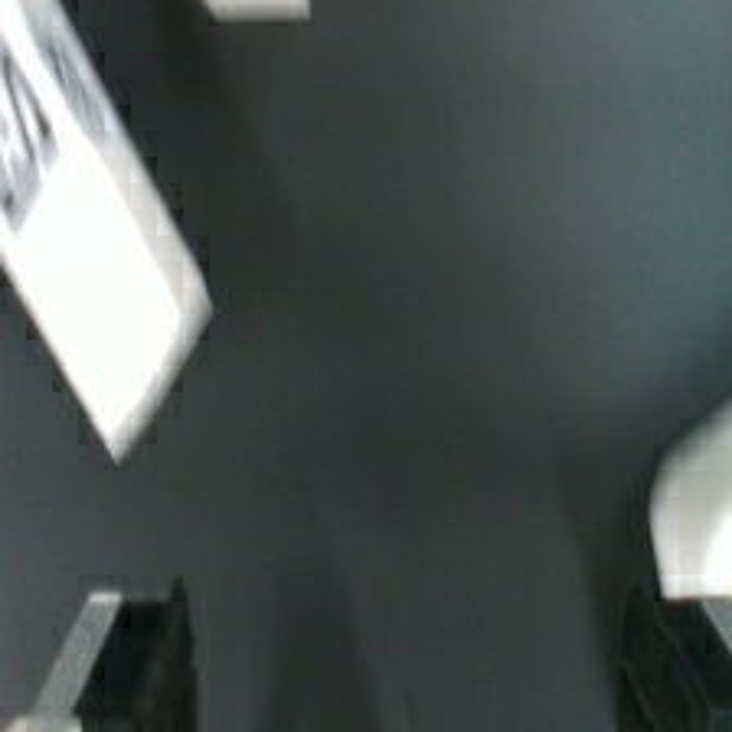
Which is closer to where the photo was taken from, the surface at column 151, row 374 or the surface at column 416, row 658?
The surface at column 151, row 374
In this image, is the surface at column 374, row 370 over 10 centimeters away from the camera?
Yep
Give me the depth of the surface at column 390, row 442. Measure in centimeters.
18.7 centimeters
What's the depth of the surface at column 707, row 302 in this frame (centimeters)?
18.6 centimeters
